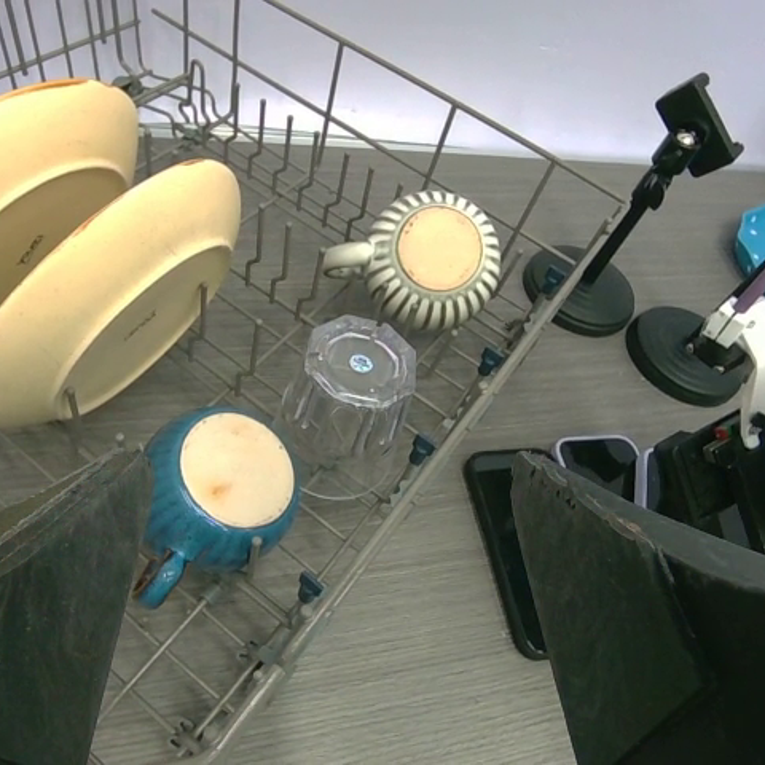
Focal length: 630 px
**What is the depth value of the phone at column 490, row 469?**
0.467 m

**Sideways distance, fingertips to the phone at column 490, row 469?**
right by 0.114 m

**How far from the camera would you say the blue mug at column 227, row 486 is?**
0.302 m

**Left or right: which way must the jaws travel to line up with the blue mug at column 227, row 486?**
left

